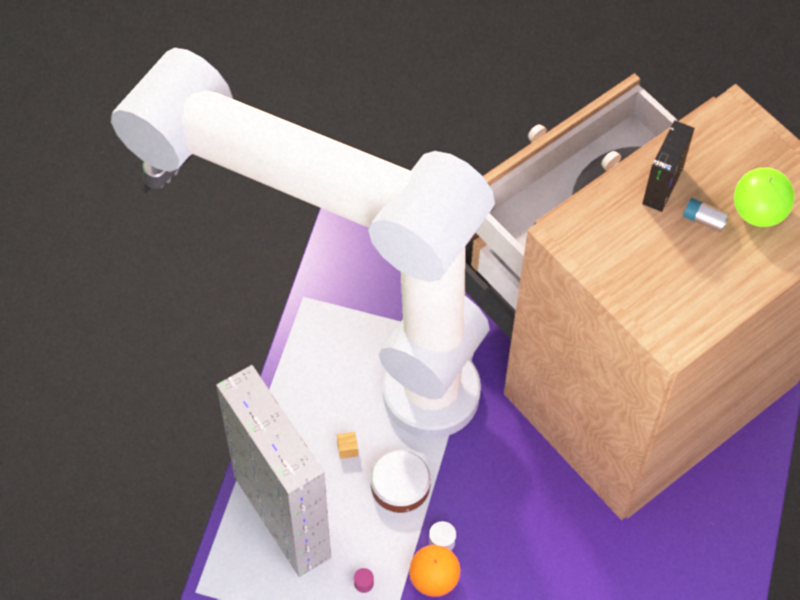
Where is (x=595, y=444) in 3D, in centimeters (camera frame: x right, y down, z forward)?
(26.6, 19.7, 219.3)

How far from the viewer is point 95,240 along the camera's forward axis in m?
3.287

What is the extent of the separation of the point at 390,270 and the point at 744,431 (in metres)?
0.582

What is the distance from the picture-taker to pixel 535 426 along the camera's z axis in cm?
234.1

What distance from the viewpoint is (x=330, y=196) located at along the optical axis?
6.466 feet

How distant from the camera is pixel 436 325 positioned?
2.106 meters

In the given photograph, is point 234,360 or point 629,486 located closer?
point 629,486

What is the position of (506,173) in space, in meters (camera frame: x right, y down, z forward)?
(0.143, -0.170, 2.160)

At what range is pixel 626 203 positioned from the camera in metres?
2.002

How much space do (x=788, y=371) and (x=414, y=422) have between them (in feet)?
1.756

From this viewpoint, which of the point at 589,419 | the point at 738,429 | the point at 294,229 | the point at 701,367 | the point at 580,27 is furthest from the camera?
the point at 580,27

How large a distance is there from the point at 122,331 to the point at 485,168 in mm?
827

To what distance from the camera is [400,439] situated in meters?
2.332

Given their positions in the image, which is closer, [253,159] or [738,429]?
[253,159]

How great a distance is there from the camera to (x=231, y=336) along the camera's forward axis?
10.430 ft

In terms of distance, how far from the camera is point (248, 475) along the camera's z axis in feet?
7.136

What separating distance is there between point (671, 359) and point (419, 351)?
1.297 ft
